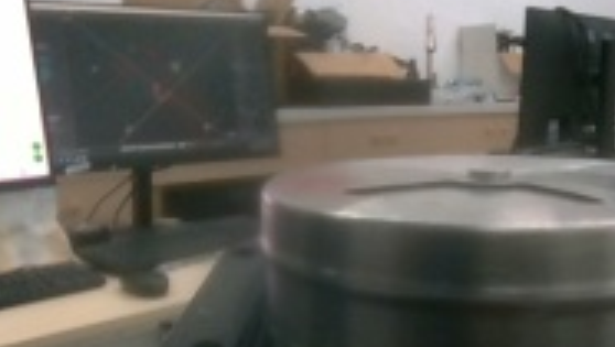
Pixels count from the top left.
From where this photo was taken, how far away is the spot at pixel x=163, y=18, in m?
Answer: 1.490 meters.
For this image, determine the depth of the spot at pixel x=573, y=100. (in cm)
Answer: Roughly 191.3 centimeters.
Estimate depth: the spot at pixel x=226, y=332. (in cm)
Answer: The camera is 7.7 centimeters from the spot at pixel x=226, y=332.
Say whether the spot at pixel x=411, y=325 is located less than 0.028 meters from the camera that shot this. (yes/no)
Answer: No.
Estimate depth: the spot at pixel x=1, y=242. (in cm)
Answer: Roughly 135.0 centimeters from the viewpoint.
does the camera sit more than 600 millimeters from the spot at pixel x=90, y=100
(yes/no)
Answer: Yes.
